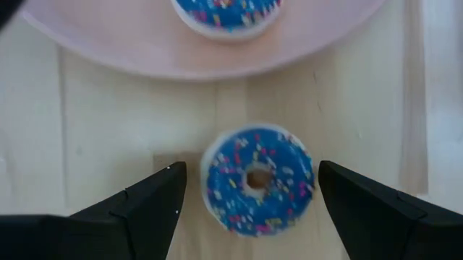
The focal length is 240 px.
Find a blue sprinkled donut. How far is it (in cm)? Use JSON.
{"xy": [256, 212], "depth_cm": 9.2}
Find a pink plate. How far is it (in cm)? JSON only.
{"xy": [131, 35], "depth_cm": 9.6}
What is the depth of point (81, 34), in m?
0.090
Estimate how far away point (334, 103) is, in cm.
10.8
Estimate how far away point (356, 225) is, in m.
0.079
